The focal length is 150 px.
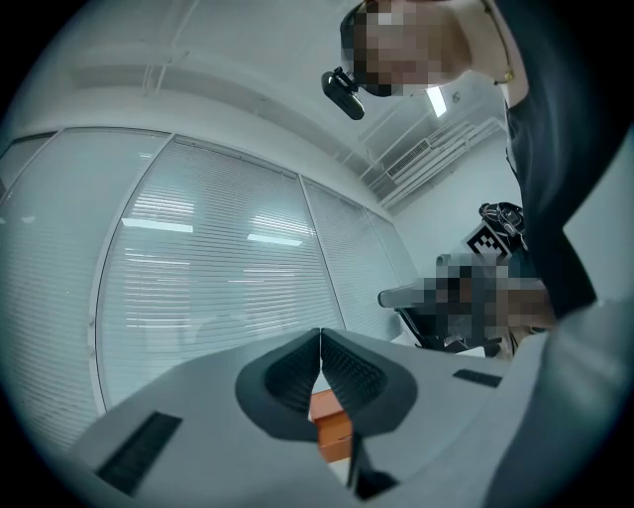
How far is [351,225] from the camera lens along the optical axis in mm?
1458

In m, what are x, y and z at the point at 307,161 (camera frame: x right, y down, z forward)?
(-0.106, -1.091, 1.614)

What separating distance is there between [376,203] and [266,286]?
2554 millimetres

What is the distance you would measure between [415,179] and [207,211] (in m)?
2.899

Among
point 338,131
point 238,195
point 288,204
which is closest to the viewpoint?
point 238,195

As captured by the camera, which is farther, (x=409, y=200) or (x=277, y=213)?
(x=409, y=200)

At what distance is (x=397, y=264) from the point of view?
177.1 centimetres

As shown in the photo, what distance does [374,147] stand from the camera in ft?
7.273

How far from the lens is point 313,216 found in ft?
3.727

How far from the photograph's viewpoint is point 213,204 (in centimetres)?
68.6

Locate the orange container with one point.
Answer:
(331, 423)

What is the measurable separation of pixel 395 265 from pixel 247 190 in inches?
68.87

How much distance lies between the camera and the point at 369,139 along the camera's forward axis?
207.4cm

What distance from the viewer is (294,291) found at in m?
0.747

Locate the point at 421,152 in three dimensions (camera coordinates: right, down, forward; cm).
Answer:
(167.4, -160.4, 182.2)

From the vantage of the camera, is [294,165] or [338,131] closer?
[294,165]

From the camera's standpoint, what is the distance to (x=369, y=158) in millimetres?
2339

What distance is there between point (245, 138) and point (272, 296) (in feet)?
4.631
